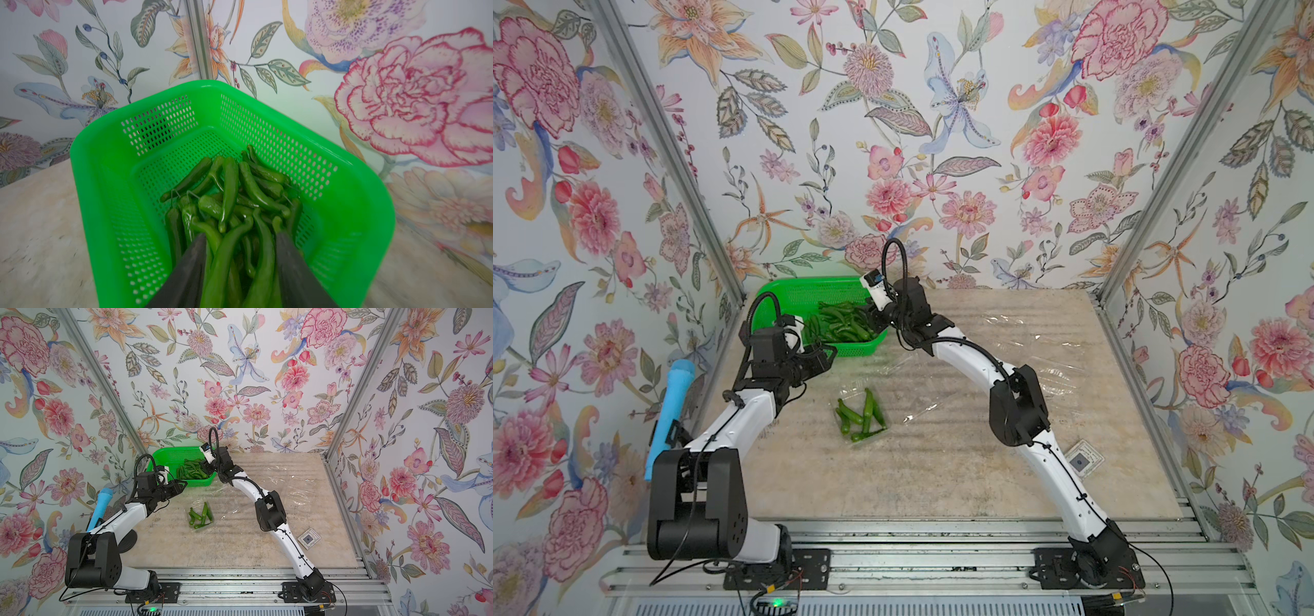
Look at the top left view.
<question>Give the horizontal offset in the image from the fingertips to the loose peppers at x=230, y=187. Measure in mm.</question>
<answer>Left by 14 millimetres.</answer>
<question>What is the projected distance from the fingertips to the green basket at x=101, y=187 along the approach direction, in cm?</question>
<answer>Approx. 10.6 centimetres.</answer>
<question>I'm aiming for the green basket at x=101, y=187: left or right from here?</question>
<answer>Left.</answer>
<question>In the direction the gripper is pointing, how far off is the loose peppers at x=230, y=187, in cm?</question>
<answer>Approx. 10.2 centimetres.</answer>
